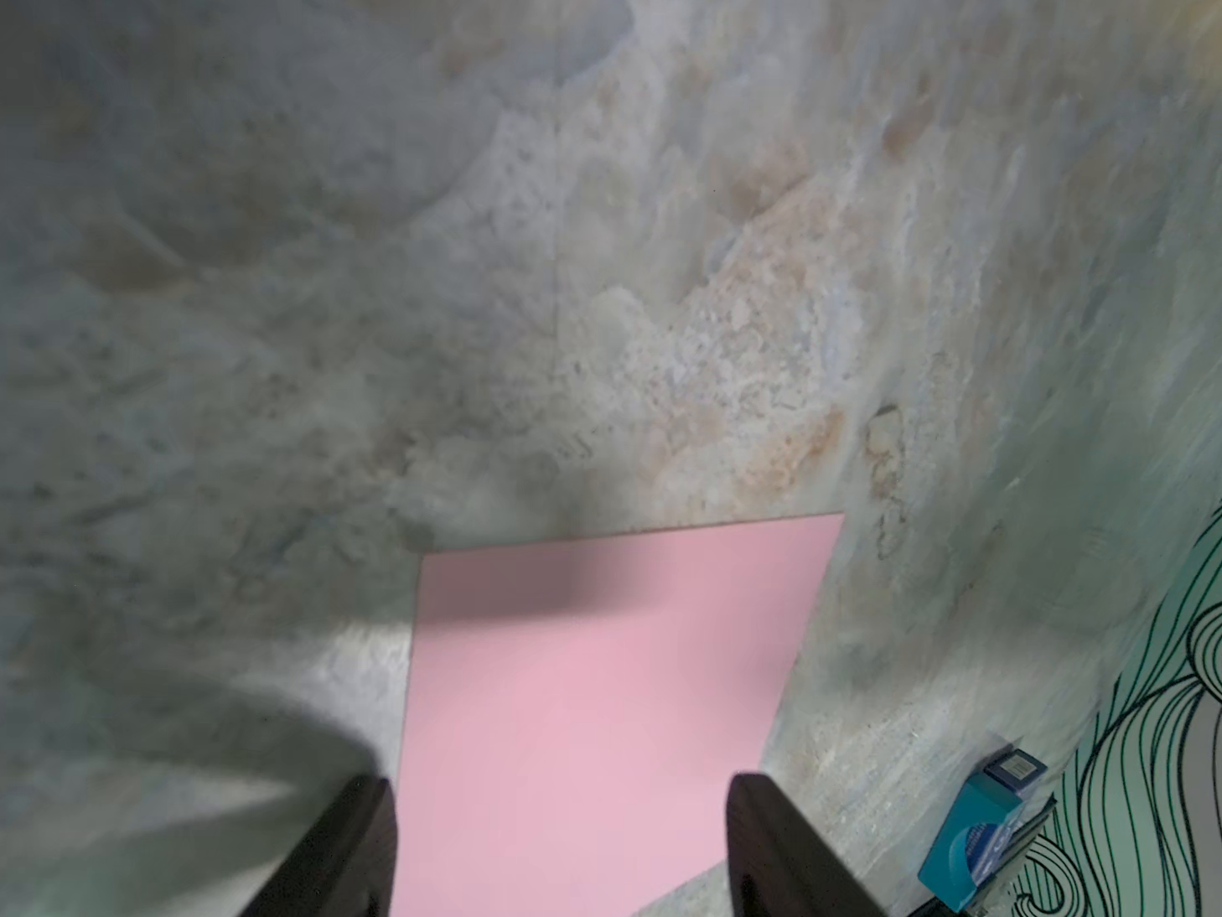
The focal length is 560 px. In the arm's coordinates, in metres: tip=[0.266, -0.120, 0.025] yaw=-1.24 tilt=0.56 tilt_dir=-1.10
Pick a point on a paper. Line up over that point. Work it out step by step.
Paper: pixel (593, 695)
Going straight down, the gripper lands at: (506, 723)
Offset right in the picture ≈ 0.021 m
Offset up in the picture ≈ -0.003 m
Picture right, in the arm's axes = (cos(yaw), sin(yaw)) = (cos(-1.24), sin(-1.24)) = (0.325, -0.946)
Picture up, in the arm's axes = (-sin(yaw), cos(yaw)) = (0.946, 0.325)
Move = offset right × picture right + offset up × picture up = 0.021 × (0.325, -0.946) + (-0.003) × (0.946, 0.325) = (0.004, -0.021) m
Goal = tip + move = (0.266, -0.120) + (0.004, -0.021) = (0.270, -0.141) m
Distance to move = √(0.004² + (-0.021)²) = 0.021 m
Lined up before the move (within 0.02 m)? 0.021 ≥ 0.02, so no
